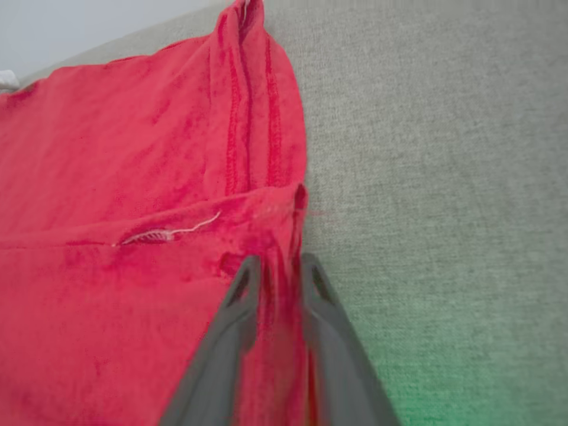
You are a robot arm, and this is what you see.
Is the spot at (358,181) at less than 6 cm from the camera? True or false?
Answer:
False
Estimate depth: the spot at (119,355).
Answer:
11.9 cm
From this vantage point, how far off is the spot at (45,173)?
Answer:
18.4 cm
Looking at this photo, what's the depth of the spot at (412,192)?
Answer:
11.8 cm
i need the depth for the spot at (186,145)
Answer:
15.0 cm
